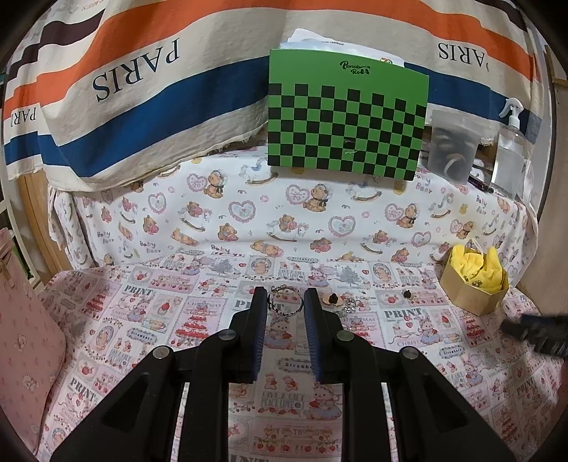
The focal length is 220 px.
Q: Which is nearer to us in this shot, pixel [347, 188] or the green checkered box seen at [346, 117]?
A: I'd say the green checkered box seen at [346, 117].
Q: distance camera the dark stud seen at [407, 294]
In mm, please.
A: 251 millimeters from the camera.
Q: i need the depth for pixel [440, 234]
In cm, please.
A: Somewhere near 27.9 centimeters.
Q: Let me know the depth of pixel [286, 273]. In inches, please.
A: Depth: 11.3 inches.
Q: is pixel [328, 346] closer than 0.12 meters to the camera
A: Yes
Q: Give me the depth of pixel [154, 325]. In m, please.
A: Roughly 0.202 meters from the viewpoint.
